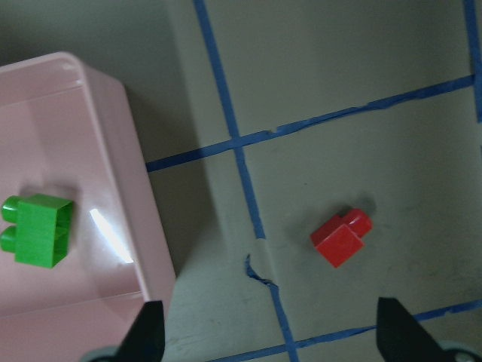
**you're the gripper. is the green block less than 40 cm from your fingertips? True or false?**
True.

